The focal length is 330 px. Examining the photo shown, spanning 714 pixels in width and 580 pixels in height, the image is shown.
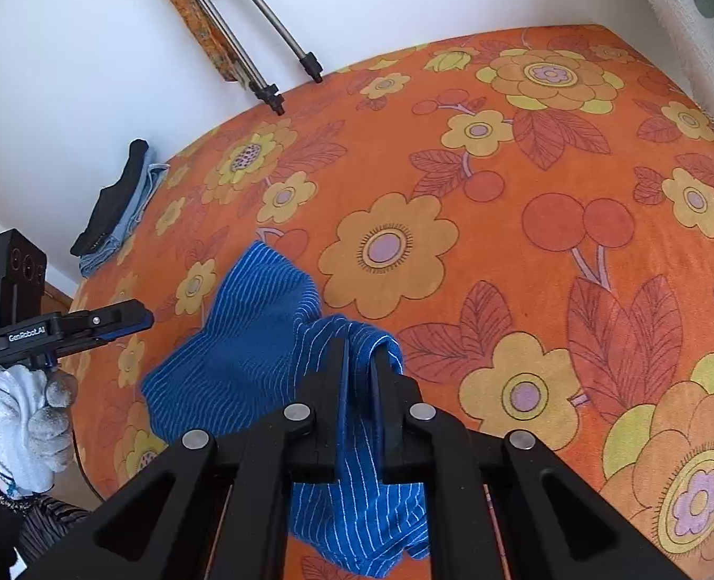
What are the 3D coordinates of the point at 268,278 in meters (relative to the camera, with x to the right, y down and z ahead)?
(-0.062, -0.008, 0.224)

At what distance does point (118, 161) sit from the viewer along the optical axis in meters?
0.605

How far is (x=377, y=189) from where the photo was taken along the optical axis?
0.266 metres

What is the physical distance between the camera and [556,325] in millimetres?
159

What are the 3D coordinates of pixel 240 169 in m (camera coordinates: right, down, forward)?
(-0.157, -0.160, 0.396)

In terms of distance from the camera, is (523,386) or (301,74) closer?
(523,386)

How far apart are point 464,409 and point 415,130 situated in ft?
0.827

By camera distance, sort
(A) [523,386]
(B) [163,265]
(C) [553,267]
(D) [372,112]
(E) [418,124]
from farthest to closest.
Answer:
1. (B) [163,265]
2. (D) [372,112]
3. (E) [418,124]
4. (C) [553,267]
5. (A) [523,386]

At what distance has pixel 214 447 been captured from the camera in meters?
0.066

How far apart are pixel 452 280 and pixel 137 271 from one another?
1.445ft

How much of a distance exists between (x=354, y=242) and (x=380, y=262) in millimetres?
32

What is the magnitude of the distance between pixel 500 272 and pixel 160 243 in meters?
0.439

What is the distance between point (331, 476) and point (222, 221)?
34.3 cm

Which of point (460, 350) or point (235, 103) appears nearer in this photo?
point (460, 350)

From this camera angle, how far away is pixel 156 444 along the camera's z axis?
23.5 centimetres

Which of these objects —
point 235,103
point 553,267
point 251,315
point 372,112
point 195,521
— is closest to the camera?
point 195,521

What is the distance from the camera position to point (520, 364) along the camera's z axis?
0.159 metres

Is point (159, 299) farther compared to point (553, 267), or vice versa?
point (159, 299)

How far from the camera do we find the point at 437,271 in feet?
0.679

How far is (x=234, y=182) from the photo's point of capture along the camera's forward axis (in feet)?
1.264

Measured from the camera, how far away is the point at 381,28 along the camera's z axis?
14.63 inches

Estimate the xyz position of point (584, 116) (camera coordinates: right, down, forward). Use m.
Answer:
(0.209, -0.153, 0.211)

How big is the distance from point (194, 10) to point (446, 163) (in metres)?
0.448
